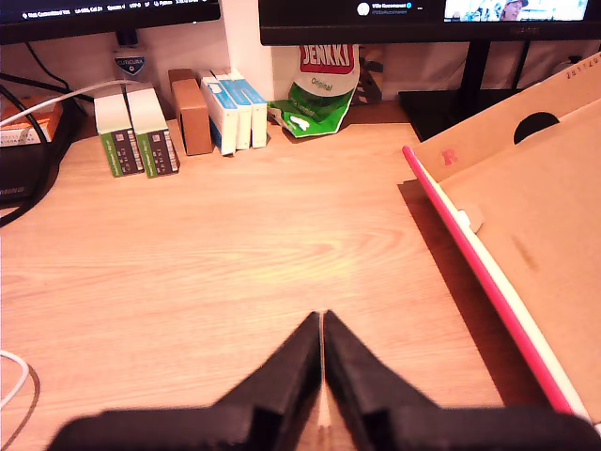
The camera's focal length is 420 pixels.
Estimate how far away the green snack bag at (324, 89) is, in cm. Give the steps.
Real size ≈ 8.1 cm
Edges: (297, 74), (349, 104)
Apparent size = √((349 - 297)² + (104 - 74)²) = 60 px
Distance from the camera = focal length × real size / apparent size = 420 × 8.1 / 60 = 56.7 cm
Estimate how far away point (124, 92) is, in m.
0.52
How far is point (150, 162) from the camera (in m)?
0.43
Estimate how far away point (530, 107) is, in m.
0.35
